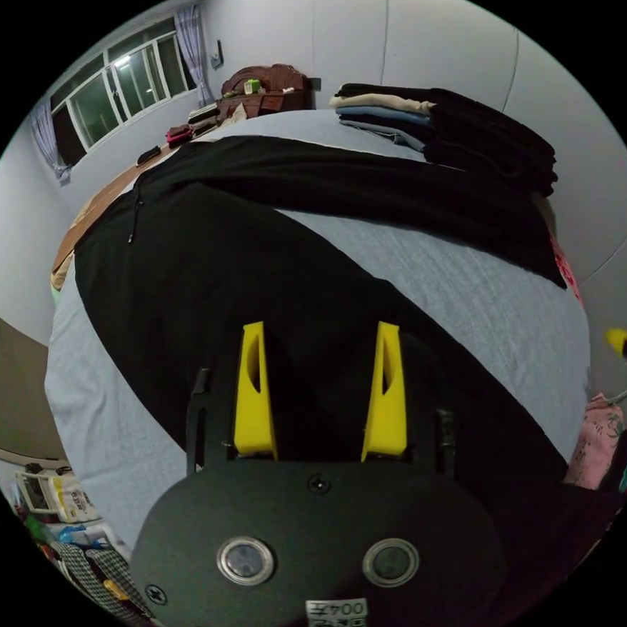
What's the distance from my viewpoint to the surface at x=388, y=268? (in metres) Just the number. 0.210
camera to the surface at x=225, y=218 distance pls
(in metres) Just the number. 0.242
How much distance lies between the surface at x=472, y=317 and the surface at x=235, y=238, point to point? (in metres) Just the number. 0.291
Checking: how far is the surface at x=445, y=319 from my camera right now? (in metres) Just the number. 0.182
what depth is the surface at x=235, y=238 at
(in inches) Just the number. 8.9
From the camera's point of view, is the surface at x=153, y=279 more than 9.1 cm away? Yes
